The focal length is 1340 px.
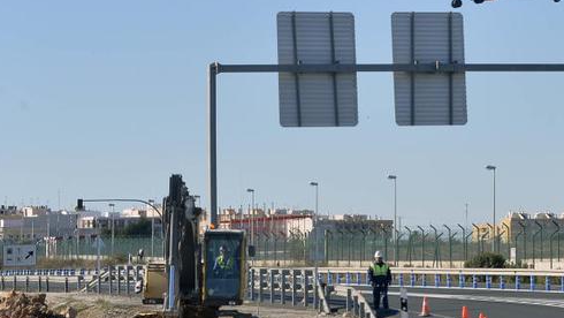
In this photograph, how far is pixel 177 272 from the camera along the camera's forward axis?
2899cm

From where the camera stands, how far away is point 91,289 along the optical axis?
5910cm

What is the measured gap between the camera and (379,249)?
7206 centimetres

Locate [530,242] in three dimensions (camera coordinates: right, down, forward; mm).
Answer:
(12174, 4101, 65385)

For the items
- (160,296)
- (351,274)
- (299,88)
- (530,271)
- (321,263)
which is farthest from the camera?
(321,263)

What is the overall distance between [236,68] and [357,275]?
3468cm

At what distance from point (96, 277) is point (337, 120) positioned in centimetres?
3325

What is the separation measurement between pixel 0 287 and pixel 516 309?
4044 centimetres

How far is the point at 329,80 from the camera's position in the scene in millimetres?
26991

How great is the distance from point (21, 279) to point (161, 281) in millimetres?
43336

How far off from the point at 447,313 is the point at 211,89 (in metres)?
11.1

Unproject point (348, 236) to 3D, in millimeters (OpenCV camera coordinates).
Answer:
(3627, 4252, 73295)

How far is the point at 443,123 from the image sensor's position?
27.1 m

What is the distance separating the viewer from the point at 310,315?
1411 inches

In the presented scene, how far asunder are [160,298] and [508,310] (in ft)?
29.5

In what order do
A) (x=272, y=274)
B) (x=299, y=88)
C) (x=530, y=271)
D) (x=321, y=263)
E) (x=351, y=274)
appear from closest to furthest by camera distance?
(x=299, y=88) < (x=272, y=274) < (x=530, y=271) < (x=351, y=274) < (x=321, y=263)

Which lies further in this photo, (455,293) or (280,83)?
(455,293)

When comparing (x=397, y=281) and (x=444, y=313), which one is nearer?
(x=444, y=313)

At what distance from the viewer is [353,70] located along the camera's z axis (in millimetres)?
26498

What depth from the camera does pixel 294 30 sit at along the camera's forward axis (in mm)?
26999

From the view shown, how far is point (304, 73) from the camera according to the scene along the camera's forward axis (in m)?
26.9

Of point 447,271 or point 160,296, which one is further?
point 447,271

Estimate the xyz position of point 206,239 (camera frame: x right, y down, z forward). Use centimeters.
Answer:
(-166, 176, 2965)
